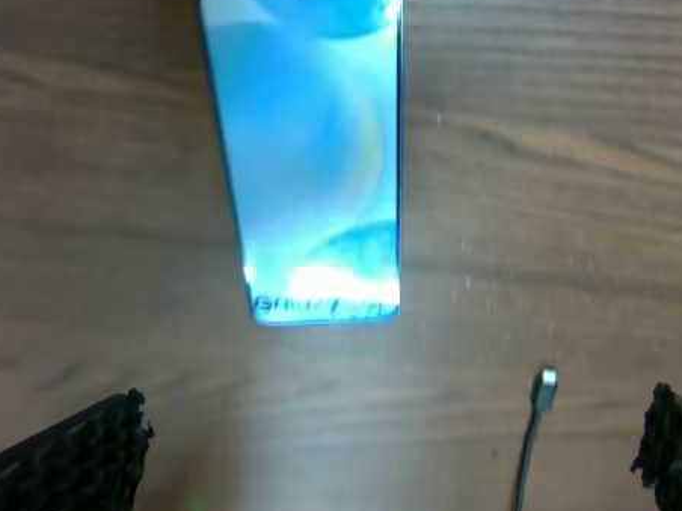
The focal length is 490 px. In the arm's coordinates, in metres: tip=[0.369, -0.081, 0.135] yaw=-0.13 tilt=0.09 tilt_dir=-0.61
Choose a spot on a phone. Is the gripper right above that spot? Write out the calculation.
Phone: at (304, 145)
Spot straight below the gripper: (351, 180)
Offset right in the picture ≈ -0.020 m
Offset up in the picture ≈ 0.016 m
Picture right, in the arm's axes = (cos(yaw), sin(yaw)) = (cos(-0.13), sin(-0.13)) = (0.992, -0.130)
Picture up, in the arm's axes = (-sin(yaw), cos(yaw)) = (0.130, 0.992)
Move = offset right * picture right + offset up * picture up = -0.020 * (0.992, -0.130) + 0.016 * (0.130, 0.992) = (-0.018, 0.018) m
Target = tip + move = (0.369, -0.081) + (-0.018, 0.018) = (0.351, -0.063) m
Distance to move = sqrt((-0.018)^2 + 0.018^2) = 0.025 m
Lined up (within 0.02 m)? 0.025 >= 0.02, so no
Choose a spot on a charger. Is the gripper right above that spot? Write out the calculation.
Charger: at (531, 436)
Spot straight below the gripper: (351, 180)
Offset right in the picture ≈ 0.114 m
Offset up in the picture ≈ -0.181 m
Picture right, in the arm's axes = (cos(yaw), sin(yaw)) = (cos(-0.13), sin(-0.13)) = (0.992, -0.130)
Picture up, in the arm's axes = (-sin(yaw), cos(yaw)) = (0.130, 0.992)
Move = offset right * picture right + offset up * picture up = 0.114 * (0.992, -0.130) + (-0.181) * (0.130, 0.992) = (0.090, -0.194) m
Target = tip + move = (0.369, -0.081) + (0.090, -0.194) = (0.459, -0.275) m
Distance to move = sqrt(0.090^2 + (-0.194)^2) = 0.214 m
Lined up (within 0.02 m)? 0.214 >= 0.02, so no
